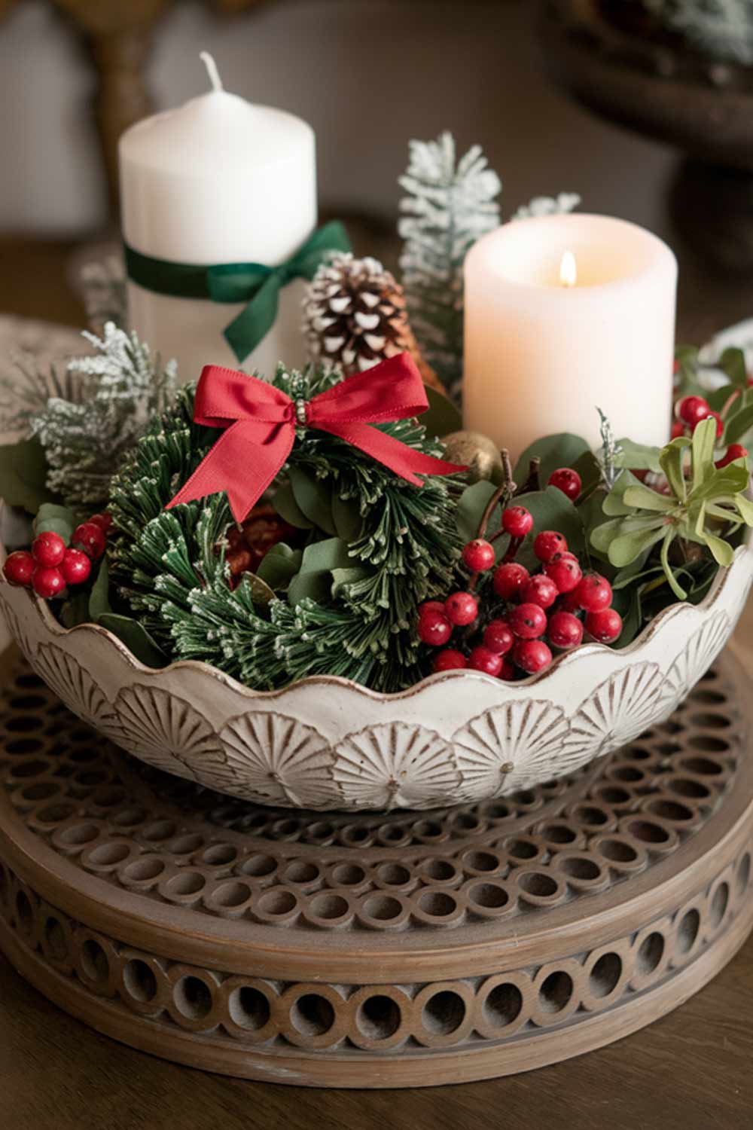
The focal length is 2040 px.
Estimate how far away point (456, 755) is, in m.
0.625
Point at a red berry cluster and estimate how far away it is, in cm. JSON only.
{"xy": [519, 607], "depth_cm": 62.8}
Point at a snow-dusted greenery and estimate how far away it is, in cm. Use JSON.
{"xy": [447, 241], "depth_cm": 82.6}
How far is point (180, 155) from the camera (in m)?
0.763
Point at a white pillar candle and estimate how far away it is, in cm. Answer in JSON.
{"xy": [217, 217], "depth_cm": 76.5}
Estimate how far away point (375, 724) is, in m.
0.614
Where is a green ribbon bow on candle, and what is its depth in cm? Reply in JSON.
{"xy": [237, 284], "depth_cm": 77.1}
